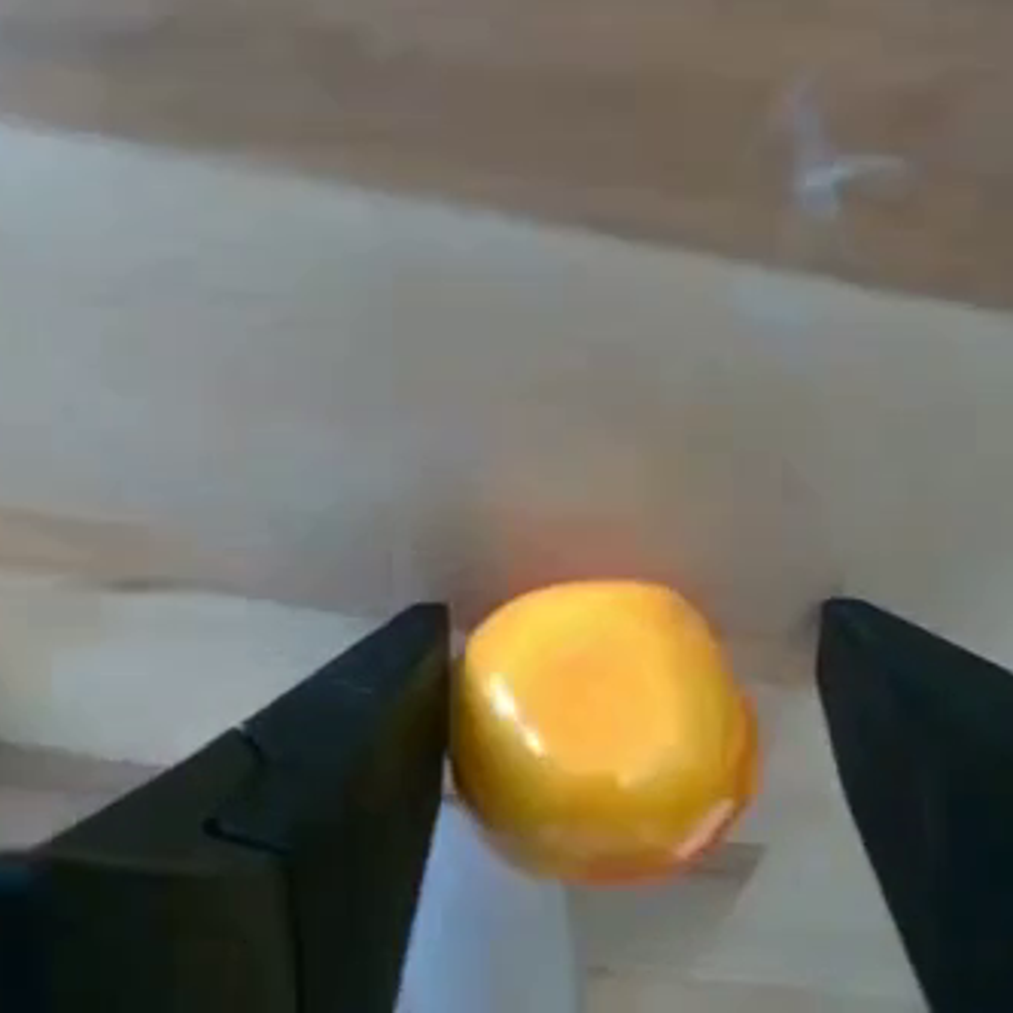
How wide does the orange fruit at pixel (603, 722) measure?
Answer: About 2.9 cm.
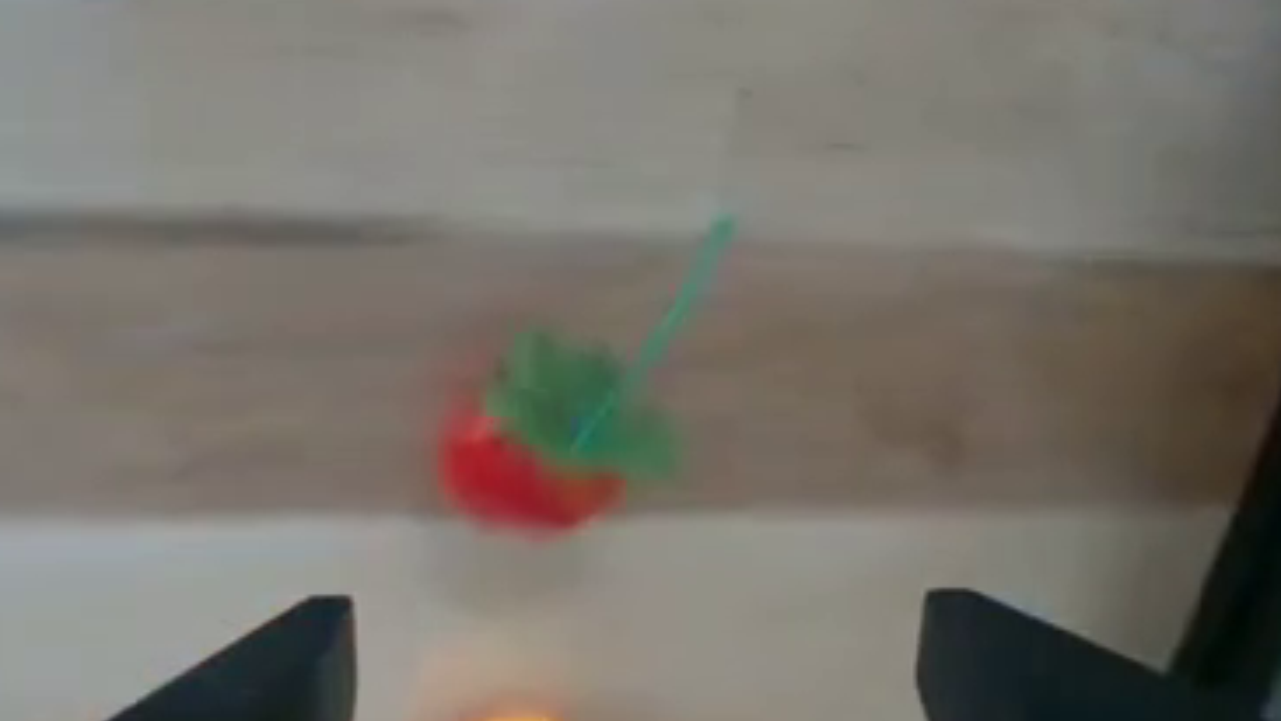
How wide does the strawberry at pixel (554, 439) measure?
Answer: About 3.1 cm.
